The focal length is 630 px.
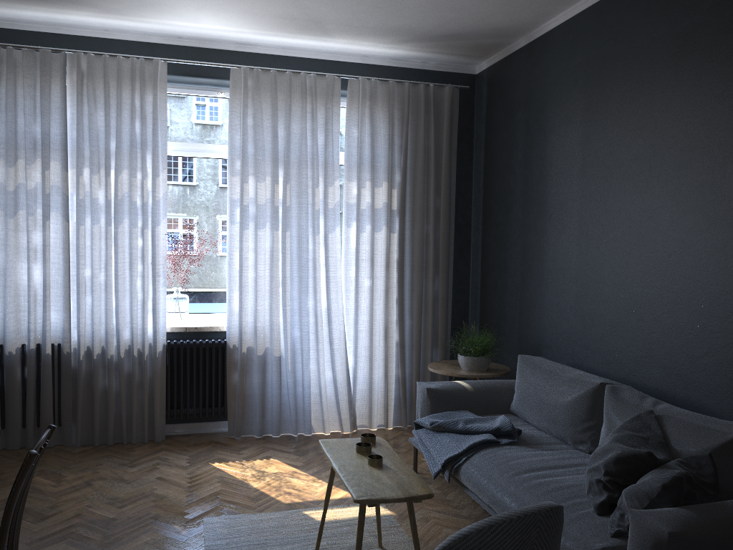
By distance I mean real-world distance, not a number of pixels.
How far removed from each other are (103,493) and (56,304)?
4.90 feet

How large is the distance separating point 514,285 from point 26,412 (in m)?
3.61

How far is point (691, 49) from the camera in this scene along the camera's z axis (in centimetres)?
307

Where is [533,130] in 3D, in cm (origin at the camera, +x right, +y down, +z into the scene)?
(118, -109, 448)

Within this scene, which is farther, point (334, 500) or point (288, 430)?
point (288, 430)

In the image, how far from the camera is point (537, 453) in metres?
3.26

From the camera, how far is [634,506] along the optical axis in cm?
230

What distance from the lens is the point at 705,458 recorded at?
2.47m

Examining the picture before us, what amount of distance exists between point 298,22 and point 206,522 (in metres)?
3.24

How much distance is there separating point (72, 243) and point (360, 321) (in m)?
2.17

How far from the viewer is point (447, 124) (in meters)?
5.11

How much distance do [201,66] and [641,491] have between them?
4126mm

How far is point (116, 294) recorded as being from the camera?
4.53 m

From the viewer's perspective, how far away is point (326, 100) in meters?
4.85

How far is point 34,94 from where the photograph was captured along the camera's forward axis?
436 cm

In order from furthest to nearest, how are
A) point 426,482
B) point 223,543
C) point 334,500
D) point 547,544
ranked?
1. point 426,482
2. point 334,500
3. point 223,543
4. point 547,544

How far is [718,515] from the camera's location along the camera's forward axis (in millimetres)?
2117

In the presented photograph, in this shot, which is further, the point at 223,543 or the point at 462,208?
the point at 462,208

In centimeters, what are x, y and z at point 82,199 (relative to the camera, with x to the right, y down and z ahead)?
(-198, -60, 443)

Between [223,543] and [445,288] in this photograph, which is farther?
[445,288]

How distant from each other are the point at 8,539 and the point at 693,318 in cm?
298

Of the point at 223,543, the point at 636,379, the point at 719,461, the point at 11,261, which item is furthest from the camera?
the point at 11,261

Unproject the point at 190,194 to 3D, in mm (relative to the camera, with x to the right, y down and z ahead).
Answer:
(-1394, -719, 5034)
